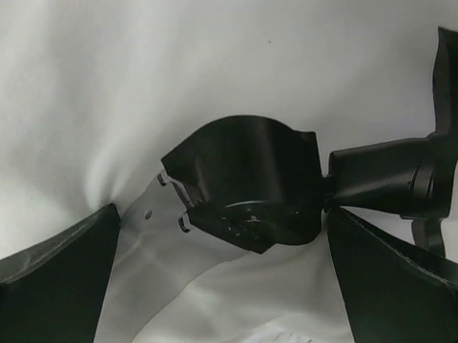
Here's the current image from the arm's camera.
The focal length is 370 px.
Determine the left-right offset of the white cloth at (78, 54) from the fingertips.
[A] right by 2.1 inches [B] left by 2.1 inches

[B] left by 2.1 inches

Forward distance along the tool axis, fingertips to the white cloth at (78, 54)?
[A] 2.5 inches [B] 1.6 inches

[B] 1.6 inches

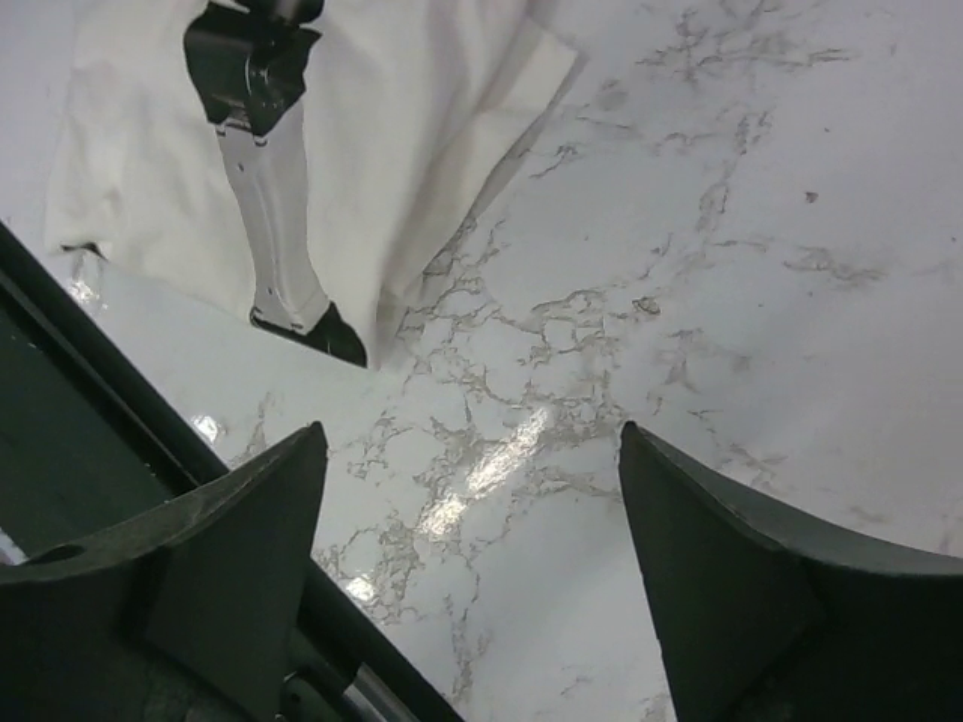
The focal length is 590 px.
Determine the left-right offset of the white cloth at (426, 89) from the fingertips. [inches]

Left by 0.7 inches

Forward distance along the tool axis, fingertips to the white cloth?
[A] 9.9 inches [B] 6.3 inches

[B] 6.3 inches

